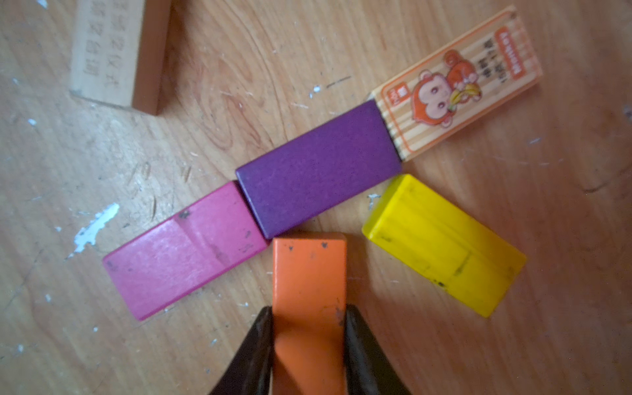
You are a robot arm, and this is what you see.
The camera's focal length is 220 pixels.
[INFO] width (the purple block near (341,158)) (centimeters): 2.9
